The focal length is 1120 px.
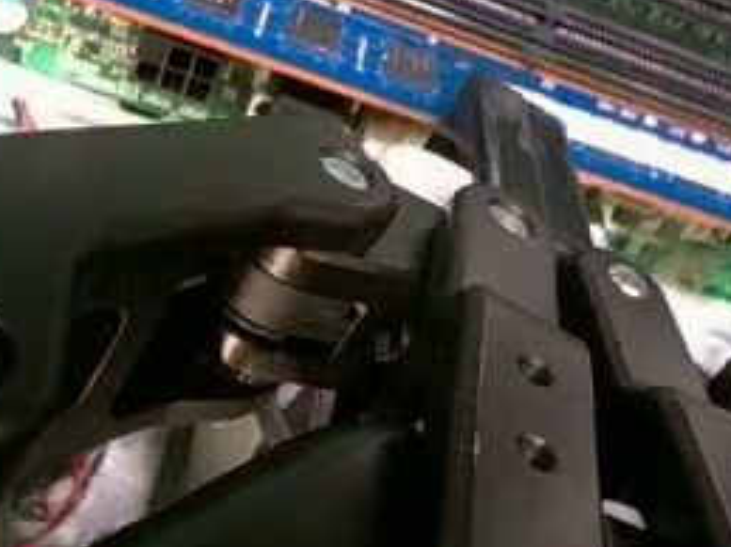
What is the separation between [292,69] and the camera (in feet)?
0.503

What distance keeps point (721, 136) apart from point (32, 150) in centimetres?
12.8

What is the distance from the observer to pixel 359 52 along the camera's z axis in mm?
162

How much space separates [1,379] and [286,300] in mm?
38

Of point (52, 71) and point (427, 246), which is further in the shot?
point (52, 71)

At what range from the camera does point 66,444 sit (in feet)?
0.313

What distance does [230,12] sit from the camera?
157mm

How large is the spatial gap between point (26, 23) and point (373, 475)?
130 mm

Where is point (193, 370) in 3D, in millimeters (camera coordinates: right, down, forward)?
(-16, 9, 107)

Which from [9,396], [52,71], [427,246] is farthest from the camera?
[52,71]

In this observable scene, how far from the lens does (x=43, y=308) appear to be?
0.077 metres

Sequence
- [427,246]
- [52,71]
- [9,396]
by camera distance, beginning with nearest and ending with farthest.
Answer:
[9,396], [427,246], [52,71]

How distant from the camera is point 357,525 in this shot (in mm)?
79

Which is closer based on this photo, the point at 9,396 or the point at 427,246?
the point at 9,396

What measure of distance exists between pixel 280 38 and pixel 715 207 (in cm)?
6.9

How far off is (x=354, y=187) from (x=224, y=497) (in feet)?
0.136

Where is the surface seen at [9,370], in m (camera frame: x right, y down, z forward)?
(-0.022, 0.006, 0.072)

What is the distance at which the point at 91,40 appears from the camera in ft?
0.619

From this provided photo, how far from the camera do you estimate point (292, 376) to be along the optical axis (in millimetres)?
109

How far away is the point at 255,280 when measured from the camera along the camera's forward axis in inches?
4.16

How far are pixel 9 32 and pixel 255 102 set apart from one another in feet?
0.142

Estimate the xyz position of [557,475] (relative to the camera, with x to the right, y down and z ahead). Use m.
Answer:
(0.014, 0.015, 0.082)
